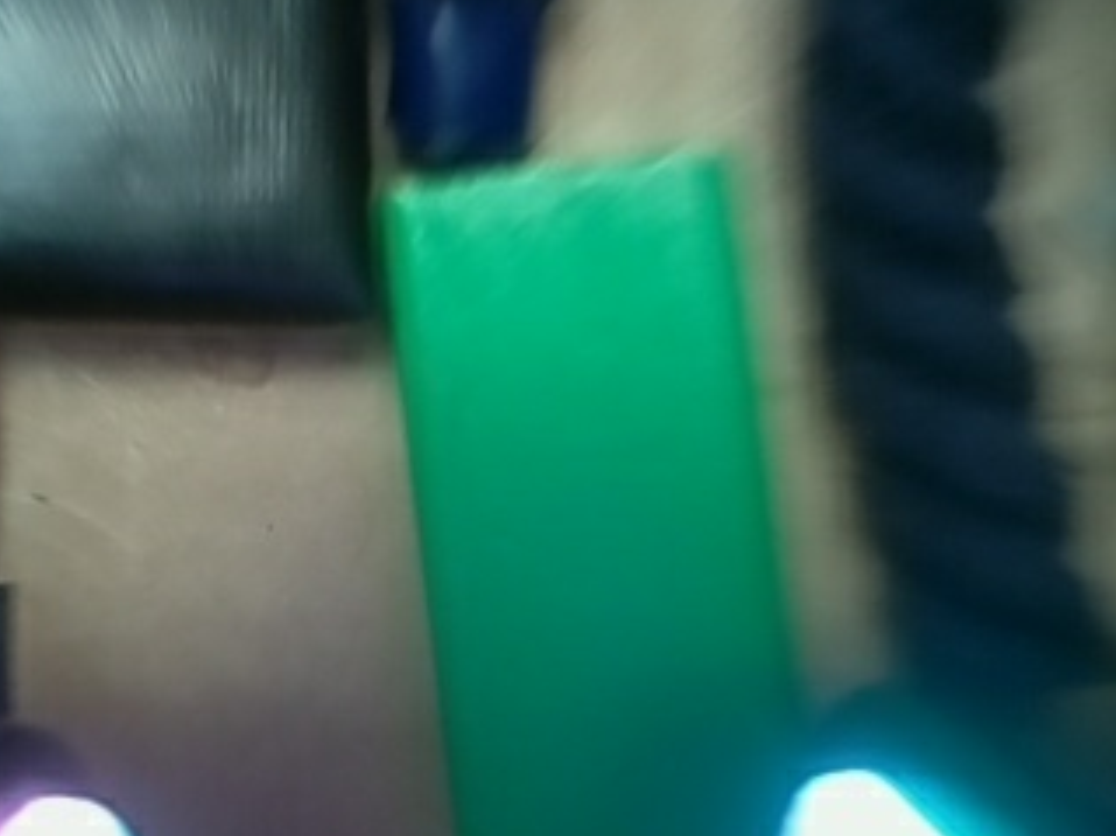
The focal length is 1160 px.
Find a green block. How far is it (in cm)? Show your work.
Pixel: (617, 690)
Edges: (425, 561), (772, 518)
Size in the image = sqrt((772 - 425)^2 + (561 - 518)^2) = 350 px
Actual size ≈ 2.9 cm
Distance from the camera = focal length * actual size / size in the image = 1160 * 2.9 / 350 = 9.6 cm
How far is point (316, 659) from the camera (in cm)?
10.6
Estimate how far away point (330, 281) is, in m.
0.092
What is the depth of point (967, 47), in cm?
10.2
